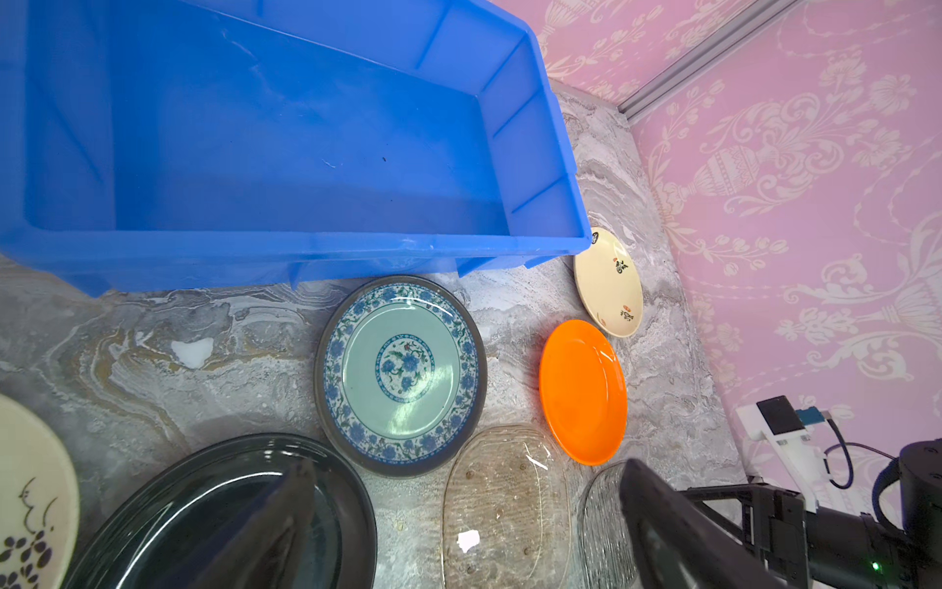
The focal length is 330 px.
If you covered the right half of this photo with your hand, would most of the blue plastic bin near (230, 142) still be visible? Yes
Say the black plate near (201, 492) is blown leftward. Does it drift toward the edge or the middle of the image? The edge
